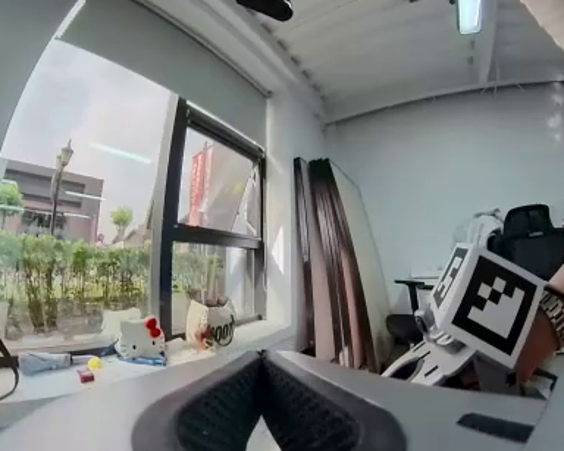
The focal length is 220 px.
**Question:** Camera-to-spot at x=88, y=177 range? In centimetres, please. Answer in a sentence.
**Answer:** I'd estimate 85 cm.

**Question:** So how much further back is the spot at x=411, y=201 than the spot at x=206, y=265, then? In centimetres, please. Tell me briefly.
**Answer:** Roughly 98 cm.

**Question:** please estimate depth for the spot at x=176, y=243
In centimetres, please. Tell me briefly.
**Answer:** 126 cm from the camera.

**Question:** which one closer to camera, the spot at x=113, y=313 or the spot at x=442, y=171? Answer in a sentence.
**Answer:** The spot at x=113, y=313 sits closer.

**Question:** Find the depth of the spot at x=338, y=257. In centimetres, please. Tell me briefly.
**Answer:** 182 cm, roughly.

**Question:** Give an estimate of the distance between the spot at x=88, y=177 and the spot at x=113, y=313. In centimetres, please. Tell me briefly.
**Answer:** approx 72 cm

**Question:** Distance from the spot at x=176, y=243 to the spot at x=442, y=171? In centimetres, please. Answer in a sentence.
**Answer:** My estimate is 283 cm.

